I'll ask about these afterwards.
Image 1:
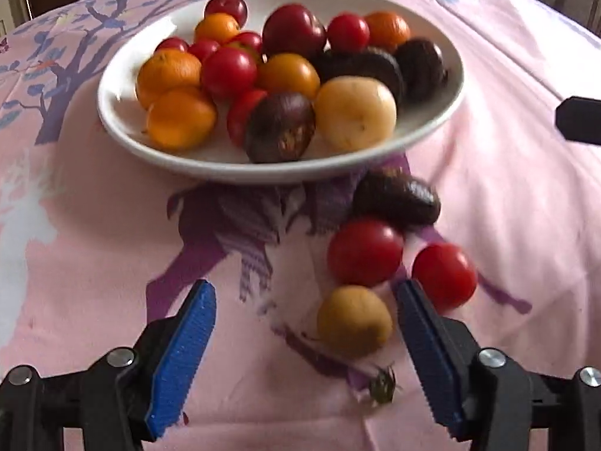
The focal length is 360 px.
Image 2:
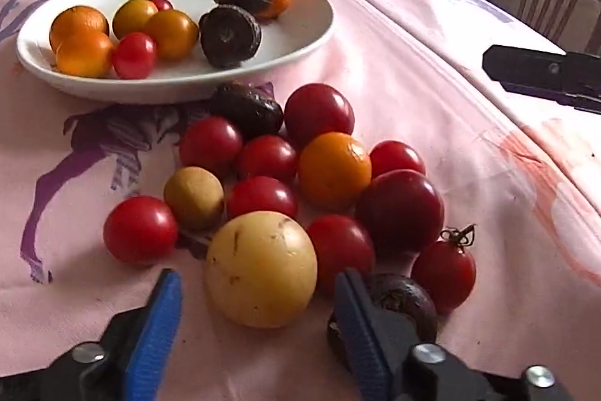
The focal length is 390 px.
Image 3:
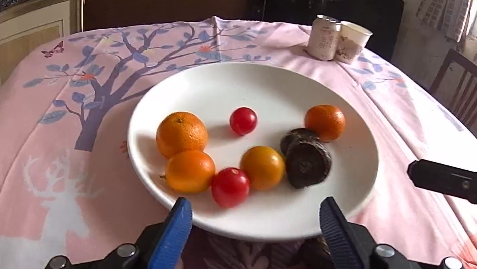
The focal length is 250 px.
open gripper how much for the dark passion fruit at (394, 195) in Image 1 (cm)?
about 2.5 cm
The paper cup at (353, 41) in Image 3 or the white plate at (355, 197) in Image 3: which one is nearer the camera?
the white plate
